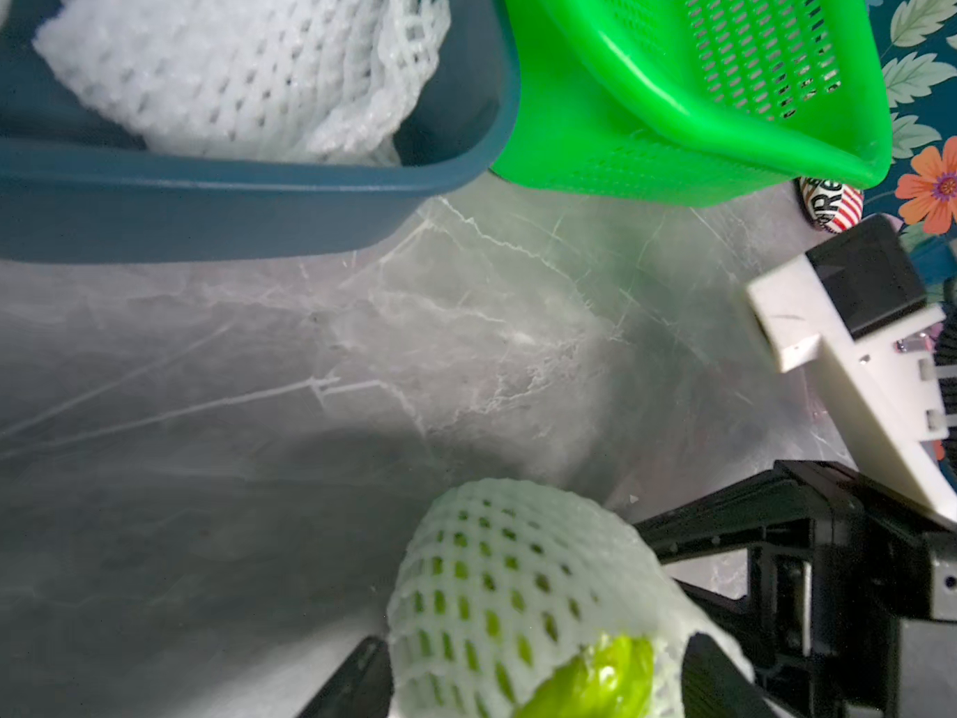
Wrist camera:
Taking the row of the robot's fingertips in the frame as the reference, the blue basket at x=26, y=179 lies above it.
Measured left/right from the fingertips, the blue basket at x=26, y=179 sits 8.0 cm to the left.
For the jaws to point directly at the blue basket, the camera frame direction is up.
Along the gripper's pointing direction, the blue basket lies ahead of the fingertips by 1.6 cm.
